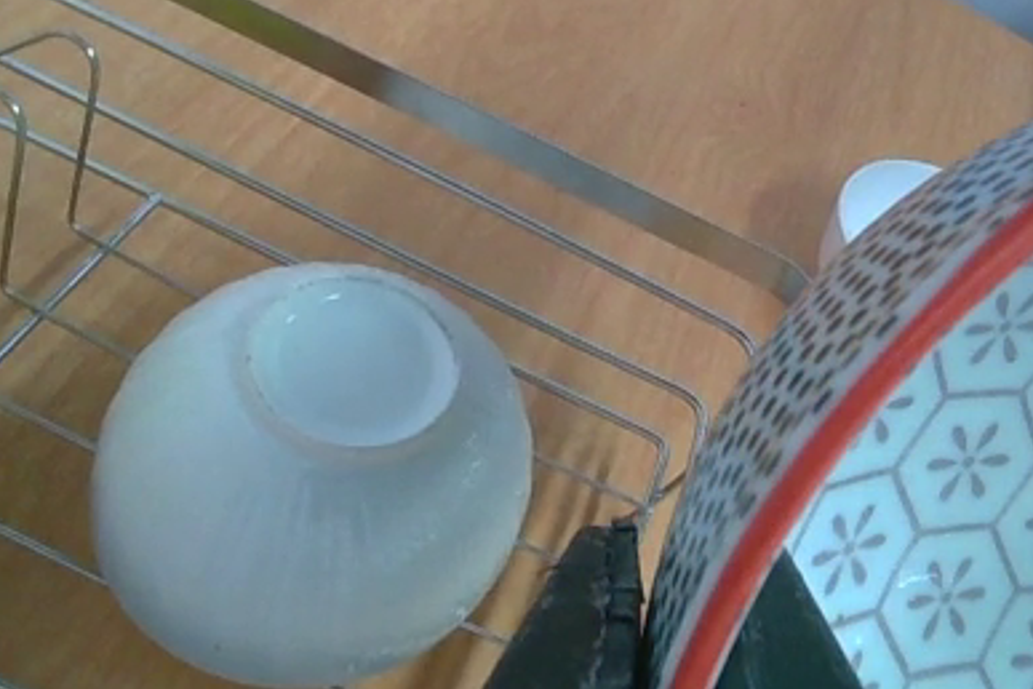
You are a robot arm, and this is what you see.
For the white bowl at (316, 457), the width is 4.2 inches.
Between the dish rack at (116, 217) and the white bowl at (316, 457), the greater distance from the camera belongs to the dish rack.
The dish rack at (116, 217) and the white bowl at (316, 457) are 6.9 inches apart.
